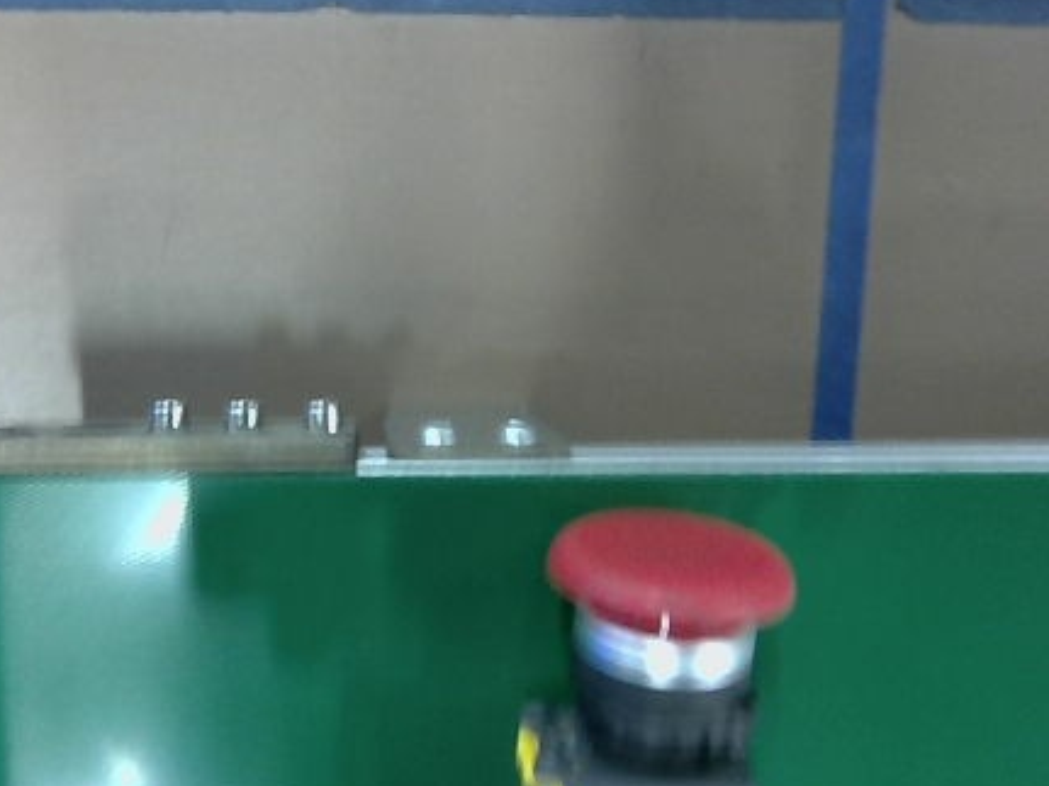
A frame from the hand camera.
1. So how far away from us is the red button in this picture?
Depth: 0.199 meters.
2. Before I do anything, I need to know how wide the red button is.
Around 0.022 meters, I'd say.
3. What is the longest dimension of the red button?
0.044 meters.
